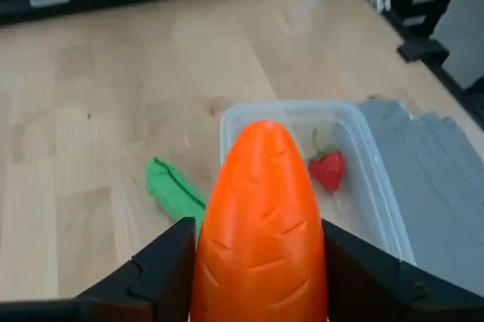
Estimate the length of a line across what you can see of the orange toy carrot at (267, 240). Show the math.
Real size ≈ 3.2 cm
Opposite edges: (199, 240), (322, 240)
Size in the image = 322 - 199 = 123 px
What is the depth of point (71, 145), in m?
0.332
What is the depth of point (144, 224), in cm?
28.5
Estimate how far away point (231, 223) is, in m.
0.085
